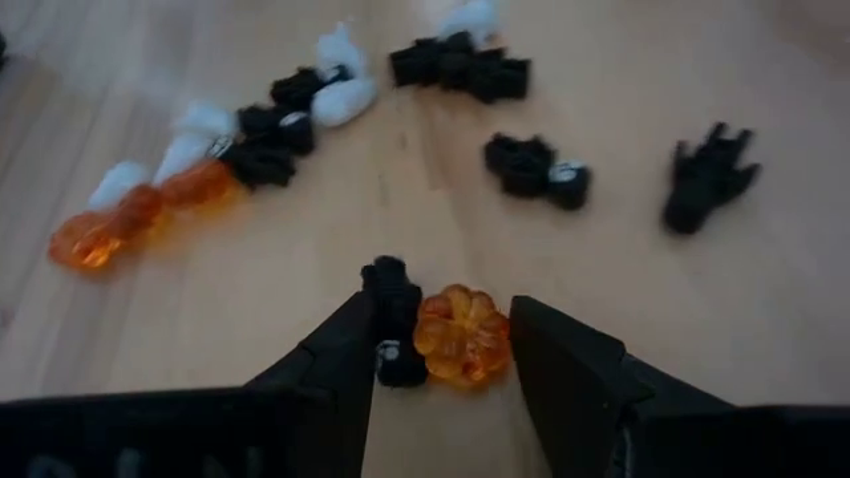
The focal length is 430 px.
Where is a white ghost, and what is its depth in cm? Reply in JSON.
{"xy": [128, 174], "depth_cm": 16.1}
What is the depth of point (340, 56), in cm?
17.1
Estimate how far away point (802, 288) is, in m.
0.101
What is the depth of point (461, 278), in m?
0.121
